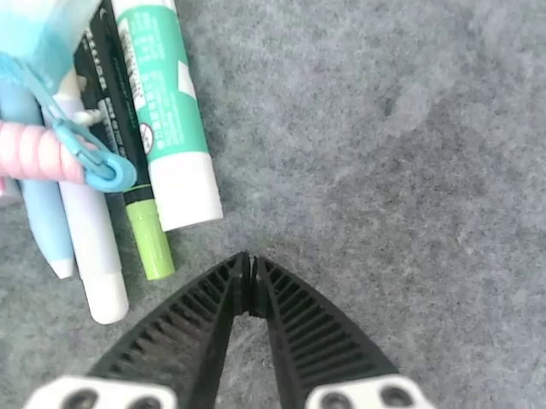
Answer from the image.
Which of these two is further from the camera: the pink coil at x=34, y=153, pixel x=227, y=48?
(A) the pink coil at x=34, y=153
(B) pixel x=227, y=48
B
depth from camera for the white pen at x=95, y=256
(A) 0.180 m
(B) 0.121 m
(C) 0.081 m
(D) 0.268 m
B
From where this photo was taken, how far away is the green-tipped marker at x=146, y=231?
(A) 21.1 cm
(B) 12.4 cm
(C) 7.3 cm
B
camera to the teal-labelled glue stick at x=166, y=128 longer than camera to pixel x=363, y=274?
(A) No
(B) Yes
A
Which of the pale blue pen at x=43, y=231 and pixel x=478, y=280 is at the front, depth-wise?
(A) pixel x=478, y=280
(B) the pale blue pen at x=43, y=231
B
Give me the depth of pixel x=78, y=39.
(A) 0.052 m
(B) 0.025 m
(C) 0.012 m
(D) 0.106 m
D
